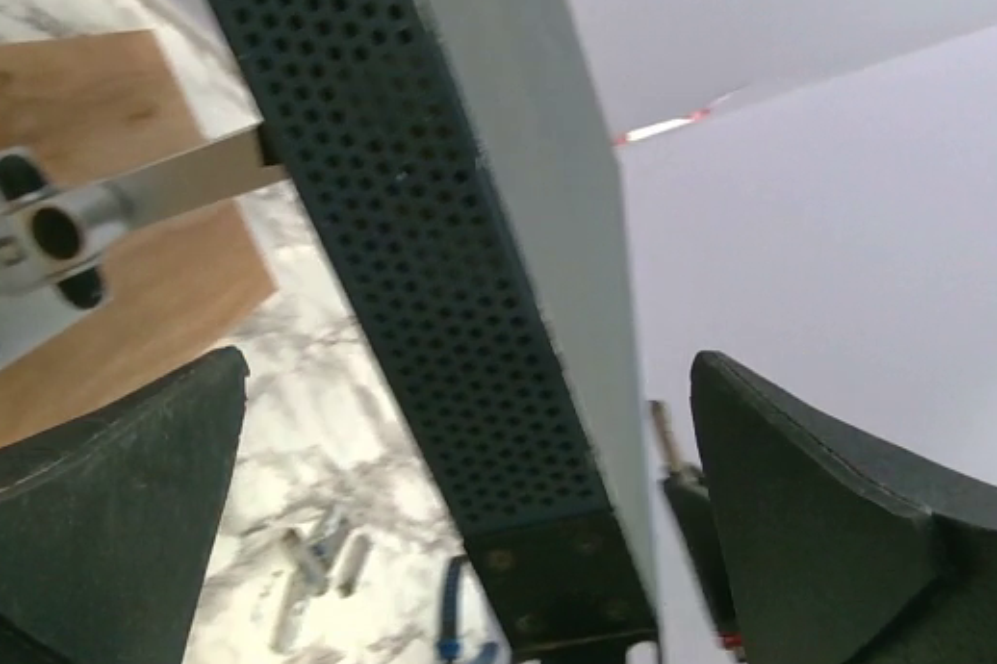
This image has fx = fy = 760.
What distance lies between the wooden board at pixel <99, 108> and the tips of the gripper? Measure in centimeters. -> It measures 44.0cm.
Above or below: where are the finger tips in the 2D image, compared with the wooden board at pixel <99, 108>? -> The finger tips appear below the wooden board at pixel <99, 108> in the 2D image.
